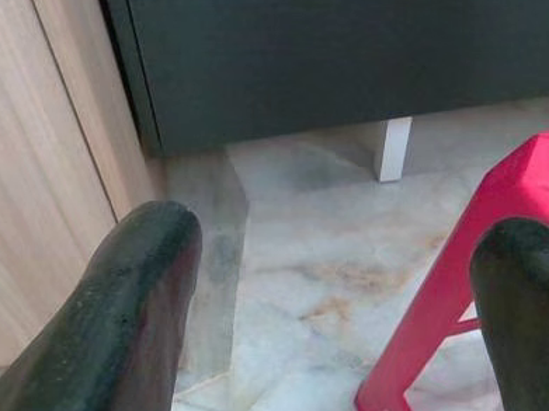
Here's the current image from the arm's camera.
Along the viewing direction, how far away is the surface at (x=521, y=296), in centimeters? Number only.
8.3
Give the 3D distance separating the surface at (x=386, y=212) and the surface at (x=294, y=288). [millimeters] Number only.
210
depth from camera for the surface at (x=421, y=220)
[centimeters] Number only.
91.3
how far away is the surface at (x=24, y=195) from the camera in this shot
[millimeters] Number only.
471
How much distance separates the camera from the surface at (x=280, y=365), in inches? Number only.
29.8
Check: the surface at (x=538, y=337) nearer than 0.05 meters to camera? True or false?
false
